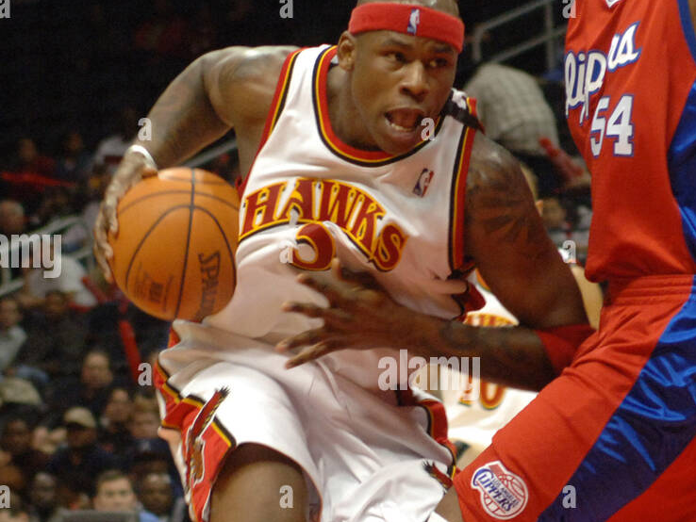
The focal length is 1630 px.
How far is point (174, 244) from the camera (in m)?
3.465
